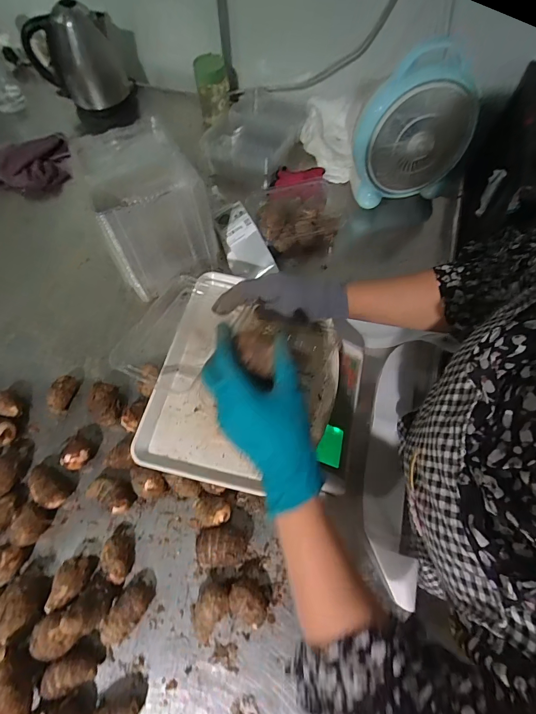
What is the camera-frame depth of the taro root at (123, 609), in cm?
46.9
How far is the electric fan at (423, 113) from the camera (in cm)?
67.7
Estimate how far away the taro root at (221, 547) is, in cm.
49.4
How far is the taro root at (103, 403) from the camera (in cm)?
58.6
